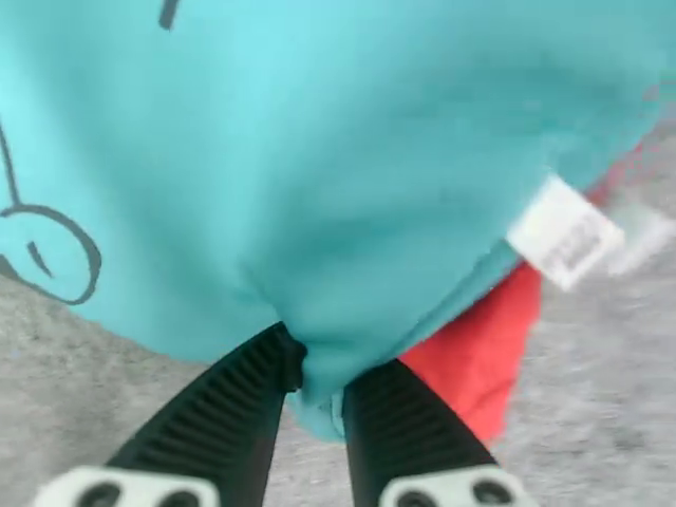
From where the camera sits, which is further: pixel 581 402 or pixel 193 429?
pixel 581 402

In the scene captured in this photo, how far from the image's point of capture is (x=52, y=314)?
7.06 inches

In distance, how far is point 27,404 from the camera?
20.4 cm

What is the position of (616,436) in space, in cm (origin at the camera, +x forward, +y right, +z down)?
(19.1, 10.7, 7.3)

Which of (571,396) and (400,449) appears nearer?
(400,449)

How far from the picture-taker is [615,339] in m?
0.169

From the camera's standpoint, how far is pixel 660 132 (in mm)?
136

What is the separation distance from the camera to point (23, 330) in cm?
18.4

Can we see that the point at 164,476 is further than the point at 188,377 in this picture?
No

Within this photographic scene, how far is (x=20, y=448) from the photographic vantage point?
0.716ft

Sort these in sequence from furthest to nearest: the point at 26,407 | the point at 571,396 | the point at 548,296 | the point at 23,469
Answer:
the point at 23,469 > the point at 26,407 > the point at 571,396 > the point at 548,296

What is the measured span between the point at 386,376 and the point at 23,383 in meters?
0.171

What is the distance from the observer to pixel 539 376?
180mm

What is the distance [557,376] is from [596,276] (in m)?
0.044

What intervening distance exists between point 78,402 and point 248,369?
0.448 feet

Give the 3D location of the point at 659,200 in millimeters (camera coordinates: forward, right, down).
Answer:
(143, 93, -16)

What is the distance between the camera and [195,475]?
79 mm

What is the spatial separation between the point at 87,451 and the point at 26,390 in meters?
0.040

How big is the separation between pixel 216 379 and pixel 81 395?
0.132 metres

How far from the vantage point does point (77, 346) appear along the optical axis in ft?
0.610

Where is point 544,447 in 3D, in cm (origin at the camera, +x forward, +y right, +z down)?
(19.7, 8.1, 8.0)

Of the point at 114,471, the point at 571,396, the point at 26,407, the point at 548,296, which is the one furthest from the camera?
the point at 26,407

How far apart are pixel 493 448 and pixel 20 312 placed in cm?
19.4
